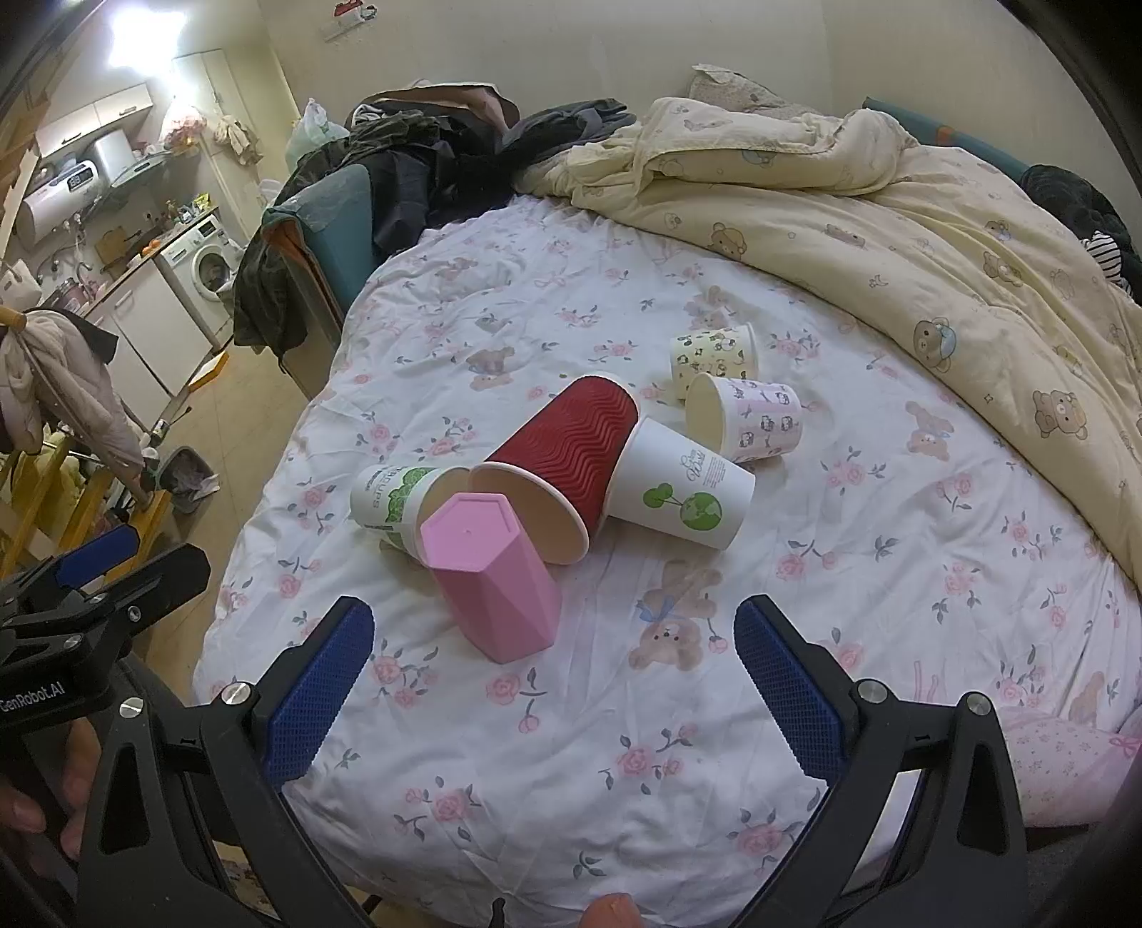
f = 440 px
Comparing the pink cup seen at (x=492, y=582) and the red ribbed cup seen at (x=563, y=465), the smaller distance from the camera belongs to the pink cup.
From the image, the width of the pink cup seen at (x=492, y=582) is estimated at 5.3 cm.
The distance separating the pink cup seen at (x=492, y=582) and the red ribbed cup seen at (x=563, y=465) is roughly 8.5 cm.
